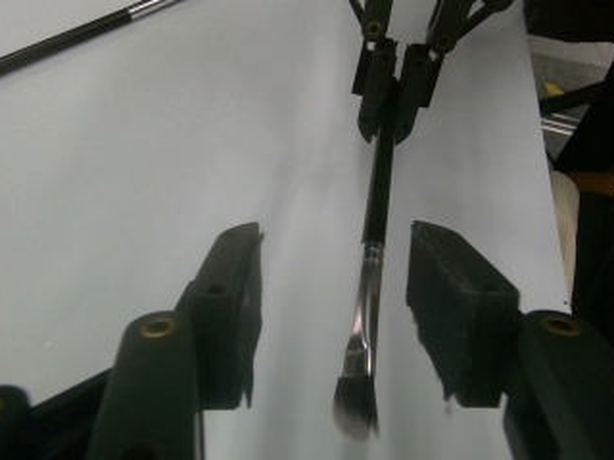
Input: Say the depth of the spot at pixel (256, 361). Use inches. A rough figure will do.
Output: 7 in.
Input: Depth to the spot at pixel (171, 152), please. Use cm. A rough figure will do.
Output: 21 cm.
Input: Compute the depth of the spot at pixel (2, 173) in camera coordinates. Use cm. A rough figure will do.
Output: 19 cm.
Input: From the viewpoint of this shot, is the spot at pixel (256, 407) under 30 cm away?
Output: Yes.
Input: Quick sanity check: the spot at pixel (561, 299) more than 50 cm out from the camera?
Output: No.
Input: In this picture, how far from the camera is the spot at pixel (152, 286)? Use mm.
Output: 174 mm.
